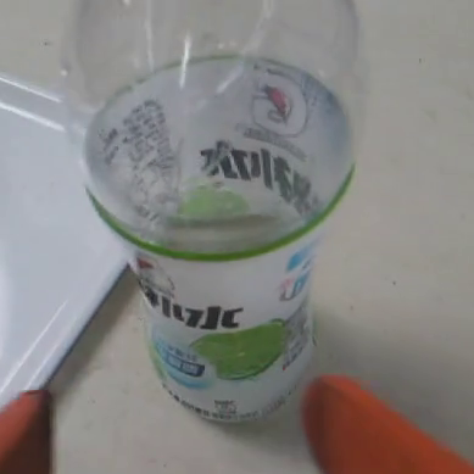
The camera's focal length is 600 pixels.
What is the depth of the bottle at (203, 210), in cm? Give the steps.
Physical size ≈ 6.0 cm
Edges: (95, 210), (333, 210)
Size in pixels = 333 − 95 = 238 px
Depth = focal length × physical size ÷ size in pixels = 600 × 6.0 ÷ 238 = 15.1 cm
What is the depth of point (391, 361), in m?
0.275
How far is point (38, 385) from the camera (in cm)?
28.1
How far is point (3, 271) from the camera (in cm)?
31.9
